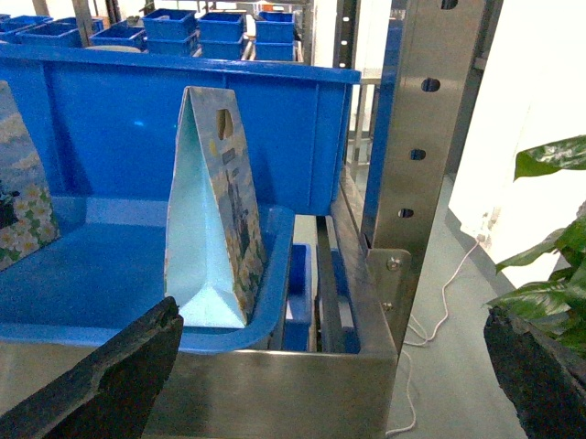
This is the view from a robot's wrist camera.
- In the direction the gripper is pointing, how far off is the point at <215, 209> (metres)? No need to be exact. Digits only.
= 0.15
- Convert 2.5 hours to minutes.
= 150 minutes
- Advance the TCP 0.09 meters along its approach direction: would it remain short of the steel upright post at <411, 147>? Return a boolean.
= True
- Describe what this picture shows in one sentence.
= A big blue container holding tall wedge-shaped items sits on a metal frame, with more blue containers behind it and green leaves at the right.
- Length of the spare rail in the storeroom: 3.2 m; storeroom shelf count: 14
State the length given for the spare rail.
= 3.2 m
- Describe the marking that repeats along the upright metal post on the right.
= It has a row of dark oval holes running down it.
